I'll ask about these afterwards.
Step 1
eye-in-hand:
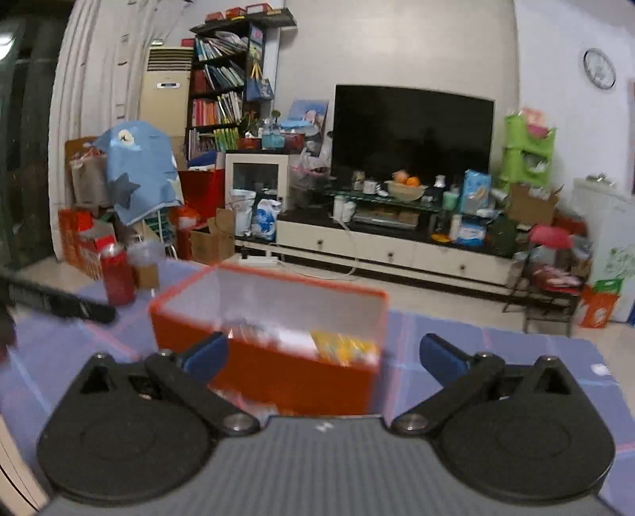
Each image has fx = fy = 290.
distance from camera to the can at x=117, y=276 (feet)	1.5
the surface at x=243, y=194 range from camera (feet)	6.0
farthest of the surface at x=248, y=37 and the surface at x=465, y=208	surface at x=248, y=37
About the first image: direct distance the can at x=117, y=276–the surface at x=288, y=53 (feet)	7.6
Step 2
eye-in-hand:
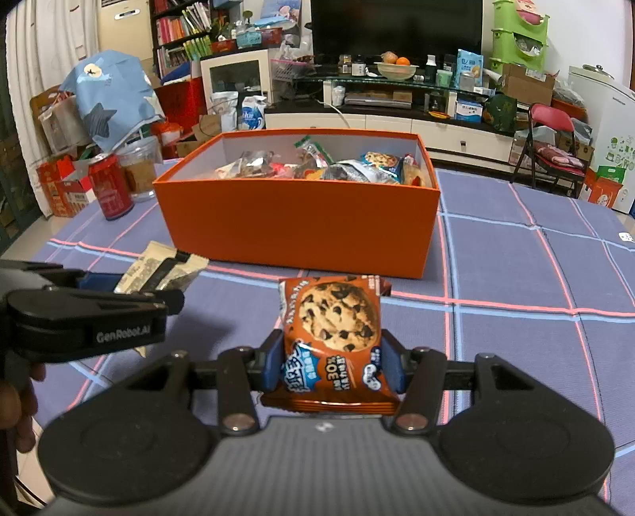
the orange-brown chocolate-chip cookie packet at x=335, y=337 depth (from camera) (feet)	0.4
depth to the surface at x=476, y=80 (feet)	3.9
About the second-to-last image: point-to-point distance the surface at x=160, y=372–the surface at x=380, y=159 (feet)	6.1
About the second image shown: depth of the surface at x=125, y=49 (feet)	4.5
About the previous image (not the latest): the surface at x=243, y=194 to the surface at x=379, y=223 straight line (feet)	2.9
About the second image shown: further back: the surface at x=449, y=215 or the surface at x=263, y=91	surface at x=263, y=91
